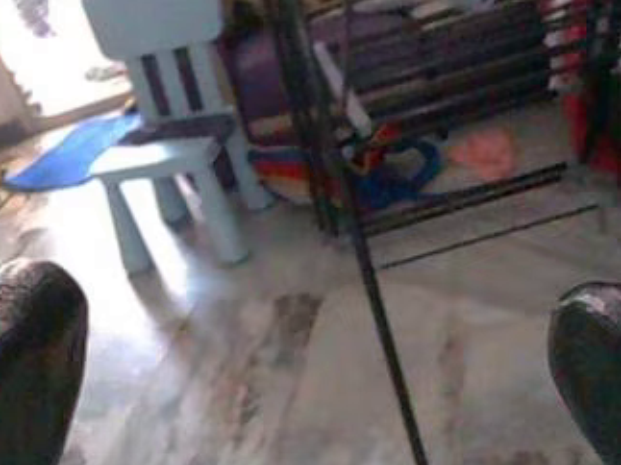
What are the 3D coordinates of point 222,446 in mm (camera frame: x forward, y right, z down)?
(1223, -138, 337)

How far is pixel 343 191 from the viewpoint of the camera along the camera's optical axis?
0.90 m

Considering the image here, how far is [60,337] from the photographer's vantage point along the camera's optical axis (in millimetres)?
90

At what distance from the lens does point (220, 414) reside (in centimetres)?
129.0

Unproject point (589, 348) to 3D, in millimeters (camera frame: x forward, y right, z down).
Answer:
(97, 34, 14)

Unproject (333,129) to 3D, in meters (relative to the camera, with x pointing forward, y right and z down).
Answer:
(0.907, 0.027, -0.117)

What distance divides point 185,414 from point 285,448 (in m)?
0.21

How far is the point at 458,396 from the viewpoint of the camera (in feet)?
3.89

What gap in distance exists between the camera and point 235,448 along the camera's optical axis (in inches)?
47.69

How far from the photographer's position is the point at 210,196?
162.1 centimetres

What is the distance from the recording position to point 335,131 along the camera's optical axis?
35.73 inches

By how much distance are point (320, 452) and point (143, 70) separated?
1005mm

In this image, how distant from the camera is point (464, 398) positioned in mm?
1178

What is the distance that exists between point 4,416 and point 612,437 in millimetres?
68

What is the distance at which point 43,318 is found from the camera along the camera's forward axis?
8.6cm
